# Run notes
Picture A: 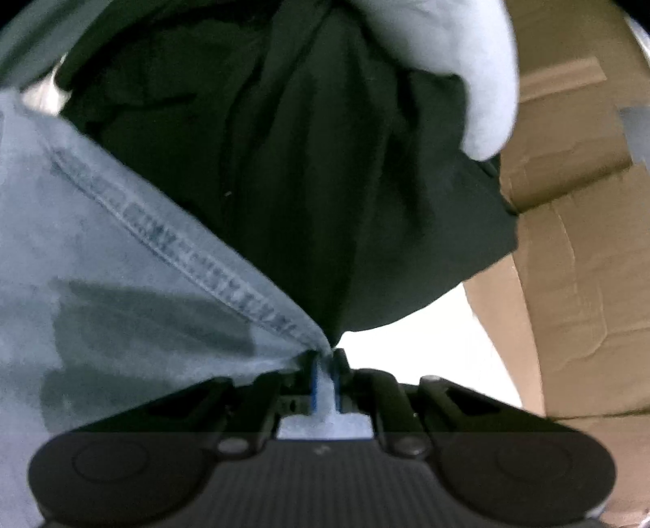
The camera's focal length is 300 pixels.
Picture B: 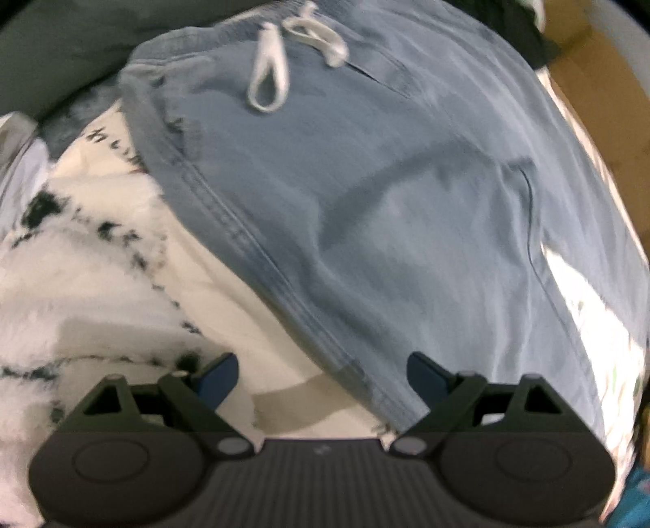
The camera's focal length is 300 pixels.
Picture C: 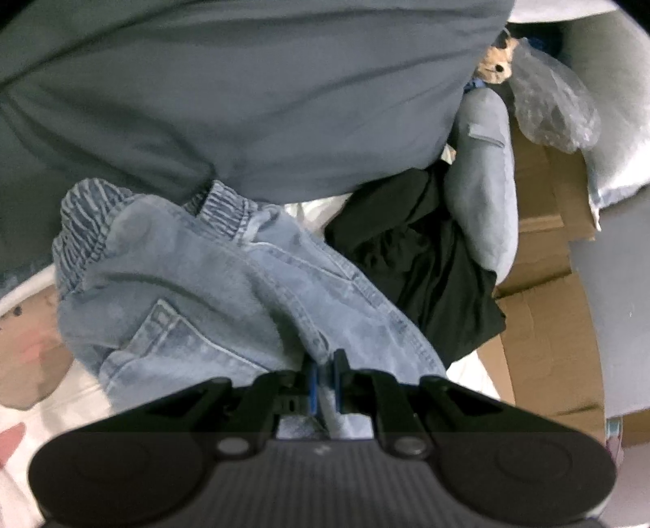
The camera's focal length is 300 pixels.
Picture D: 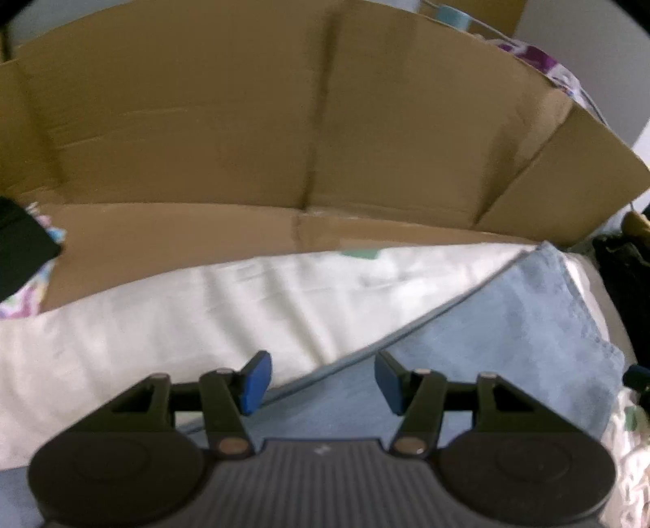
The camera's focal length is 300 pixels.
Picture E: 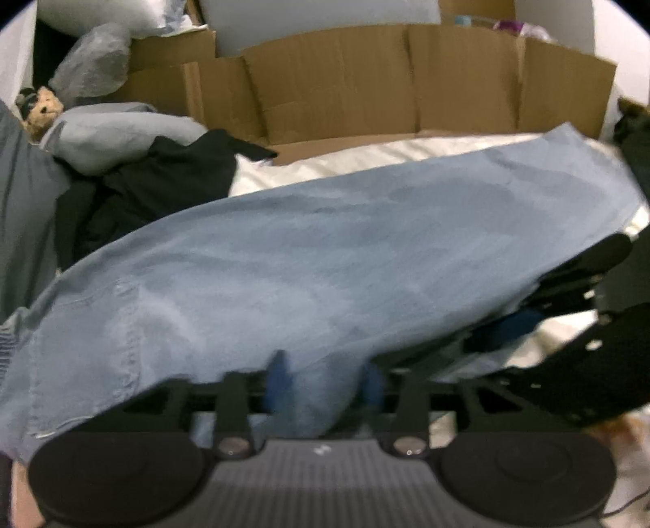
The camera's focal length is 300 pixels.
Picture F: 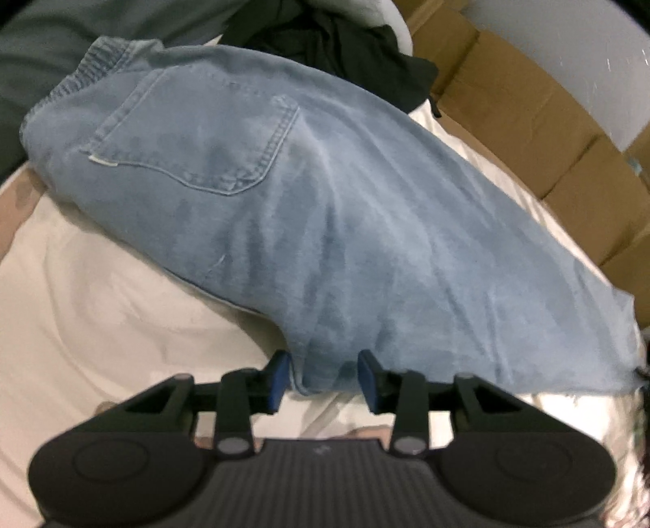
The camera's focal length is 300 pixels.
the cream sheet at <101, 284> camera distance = 0.155 metres
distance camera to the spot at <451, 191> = 0.304 metres
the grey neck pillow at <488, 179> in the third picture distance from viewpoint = 0.286 metres
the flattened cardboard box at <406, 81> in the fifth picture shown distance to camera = 0.458 metres
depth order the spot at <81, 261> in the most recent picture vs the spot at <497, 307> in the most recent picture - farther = the spot at <497, 307> in the most recent picture
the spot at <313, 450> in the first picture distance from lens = 0.059 metres
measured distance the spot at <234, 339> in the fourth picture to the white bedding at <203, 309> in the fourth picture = 0.030 metres
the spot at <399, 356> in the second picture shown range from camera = 0.224 metres
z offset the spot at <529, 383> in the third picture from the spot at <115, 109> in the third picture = 0.442 metres
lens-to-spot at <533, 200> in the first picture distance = 0.340 metres
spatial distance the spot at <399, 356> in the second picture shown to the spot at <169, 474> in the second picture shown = 0.199 metres
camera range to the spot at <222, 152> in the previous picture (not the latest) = 0.343 metres
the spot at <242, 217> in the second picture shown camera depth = 0.200 metres
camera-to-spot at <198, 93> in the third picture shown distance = 0.147 metres
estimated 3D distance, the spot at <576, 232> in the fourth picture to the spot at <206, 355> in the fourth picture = 0.544 metres
